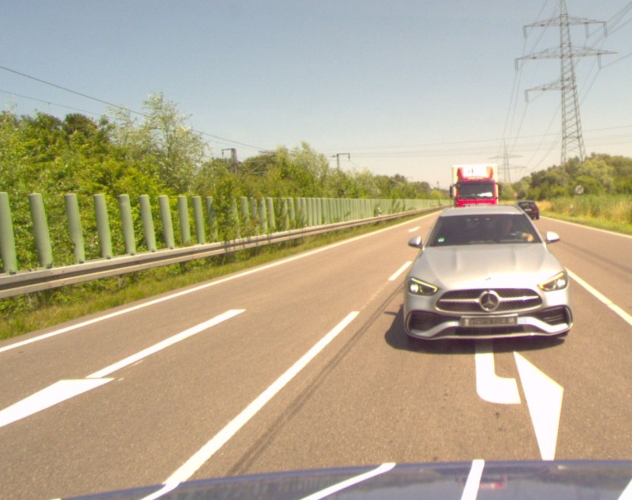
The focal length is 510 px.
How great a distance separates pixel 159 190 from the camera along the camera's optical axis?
1804 cm

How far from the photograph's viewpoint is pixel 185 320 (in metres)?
8.98

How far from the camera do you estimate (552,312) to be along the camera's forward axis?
15.4 ft

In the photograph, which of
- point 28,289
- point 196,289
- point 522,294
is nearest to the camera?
point 522,294

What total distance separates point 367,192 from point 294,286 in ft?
109

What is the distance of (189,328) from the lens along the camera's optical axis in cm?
827

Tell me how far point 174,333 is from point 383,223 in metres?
30.9

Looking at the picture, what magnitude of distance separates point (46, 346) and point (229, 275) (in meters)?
6.06

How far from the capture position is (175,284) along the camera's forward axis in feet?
41.2

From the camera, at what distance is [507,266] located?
5.39 meters

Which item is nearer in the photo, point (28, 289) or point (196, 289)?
point (28, 289)

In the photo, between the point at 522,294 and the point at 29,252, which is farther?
the point at 29,252

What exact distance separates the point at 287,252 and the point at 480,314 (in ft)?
47.4

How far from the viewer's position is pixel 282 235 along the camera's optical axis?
61.4 feet

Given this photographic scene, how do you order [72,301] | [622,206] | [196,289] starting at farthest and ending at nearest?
1. [622,206]
2. [196,289]
3. [72,301]

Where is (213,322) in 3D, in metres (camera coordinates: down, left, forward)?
(1.05, 1.36, 8.61)

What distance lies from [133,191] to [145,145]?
92.9 inches

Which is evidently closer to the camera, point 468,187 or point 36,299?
point 36,299

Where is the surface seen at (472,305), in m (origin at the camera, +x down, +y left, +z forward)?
(0.55, -1.50, 4.74)

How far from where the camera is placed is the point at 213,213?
14920 millimetres

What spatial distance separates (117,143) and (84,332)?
11.4 meters

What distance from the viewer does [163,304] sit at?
10655mm

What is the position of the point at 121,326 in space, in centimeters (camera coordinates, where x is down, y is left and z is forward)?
(108, 265, 901)
